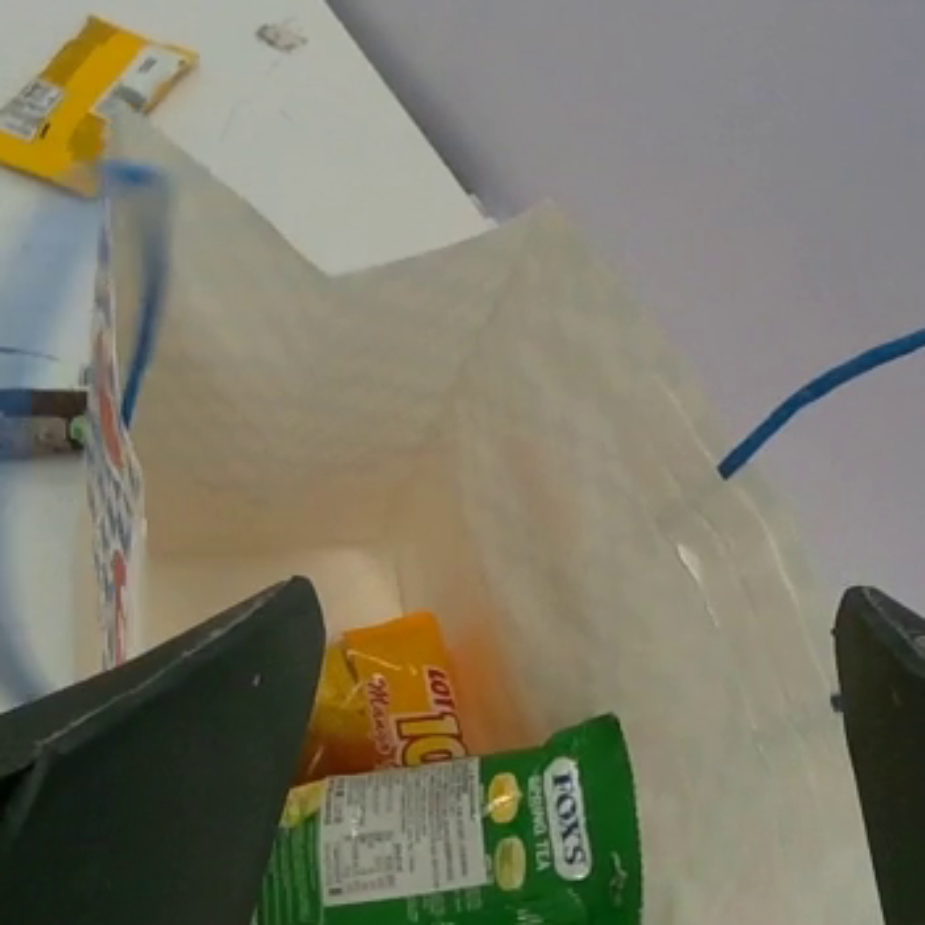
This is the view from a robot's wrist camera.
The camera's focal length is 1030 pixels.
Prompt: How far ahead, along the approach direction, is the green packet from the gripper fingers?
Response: 4.1 cm

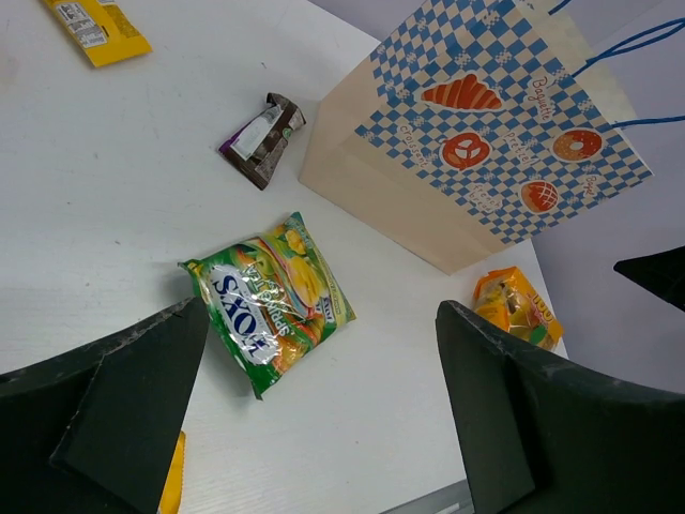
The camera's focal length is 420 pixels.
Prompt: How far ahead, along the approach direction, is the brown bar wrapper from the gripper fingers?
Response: 30.1 cm

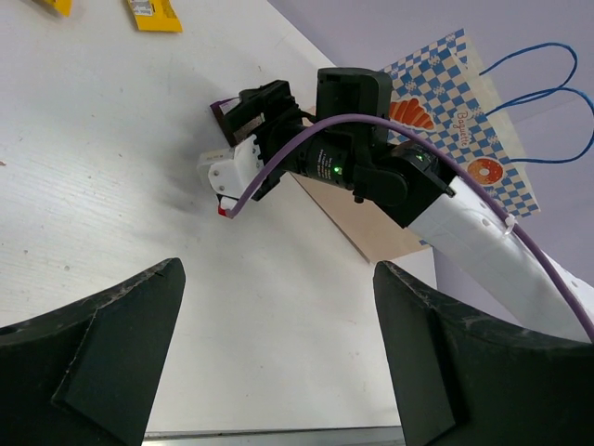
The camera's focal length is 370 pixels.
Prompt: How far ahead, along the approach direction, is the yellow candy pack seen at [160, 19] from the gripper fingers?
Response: 41.3 cm

